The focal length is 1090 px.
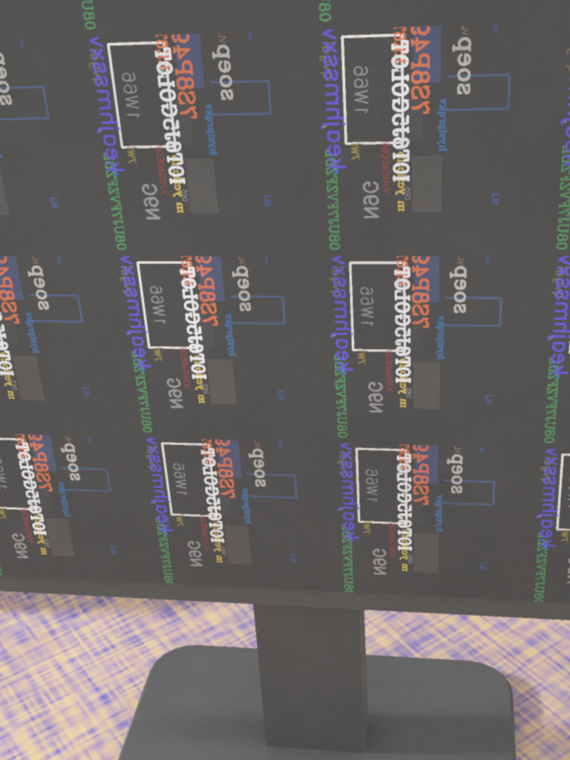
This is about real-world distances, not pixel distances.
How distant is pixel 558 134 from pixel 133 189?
0.562 ft

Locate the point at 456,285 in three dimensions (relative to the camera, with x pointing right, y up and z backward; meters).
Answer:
(0.071, 0.039, -0.450)

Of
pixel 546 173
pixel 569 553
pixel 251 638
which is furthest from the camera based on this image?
pixel 251 638

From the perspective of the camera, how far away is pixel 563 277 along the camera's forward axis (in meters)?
0.441

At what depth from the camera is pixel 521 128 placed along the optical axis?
415 millimetres

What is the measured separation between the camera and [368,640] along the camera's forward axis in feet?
2.282

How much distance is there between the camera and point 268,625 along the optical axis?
1.863 feet

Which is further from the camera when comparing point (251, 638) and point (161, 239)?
point (251, 638)

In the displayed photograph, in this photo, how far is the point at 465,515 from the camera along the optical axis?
504 mm

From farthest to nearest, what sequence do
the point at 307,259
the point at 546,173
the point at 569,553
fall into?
the point at 569,553, the point at 307,259, the point at 546,173

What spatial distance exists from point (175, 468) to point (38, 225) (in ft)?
0.430

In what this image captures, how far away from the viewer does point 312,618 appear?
0.561 m

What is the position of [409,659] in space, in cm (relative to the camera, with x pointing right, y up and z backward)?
(7.6, -17.1, -66.5)

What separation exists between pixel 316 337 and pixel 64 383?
0.396ft

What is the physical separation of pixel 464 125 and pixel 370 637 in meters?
0.385

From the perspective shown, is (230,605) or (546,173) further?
(230,605)

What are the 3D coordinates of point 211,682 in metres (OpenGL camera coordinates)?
(-0.045, -0.183, -0.658)

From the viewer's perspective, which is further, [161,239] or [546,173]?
[161,239]

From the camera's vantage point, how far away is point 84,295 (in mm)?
478

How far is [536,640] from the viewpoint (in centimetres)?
68.6

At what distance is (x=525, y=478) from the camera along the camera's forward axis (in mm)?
490

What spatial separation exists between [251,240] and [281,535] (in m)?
0.152

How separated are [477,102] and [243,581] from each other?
0.856ft
